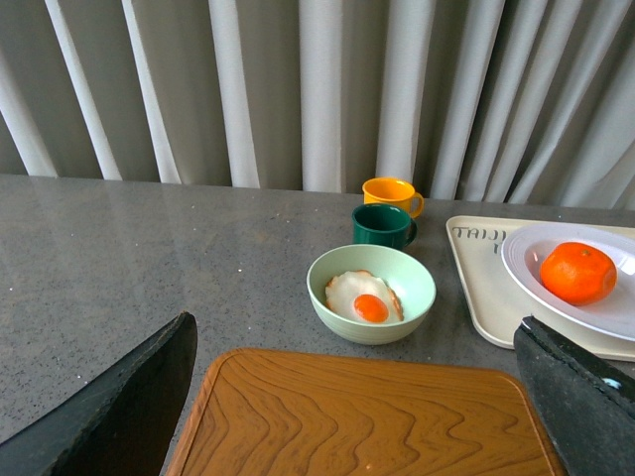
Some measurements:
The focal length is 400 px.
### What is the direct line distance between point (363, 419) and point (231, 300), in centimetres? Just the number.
20.9

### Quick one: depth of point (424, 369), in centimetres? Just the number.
36.1

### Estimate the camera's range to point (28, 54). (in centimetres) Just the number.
63.5

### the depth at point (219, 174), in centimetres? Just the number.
75.0

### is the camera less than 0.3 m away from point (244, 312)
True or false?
false

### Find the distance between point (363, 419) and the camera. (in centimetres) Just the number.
31.7

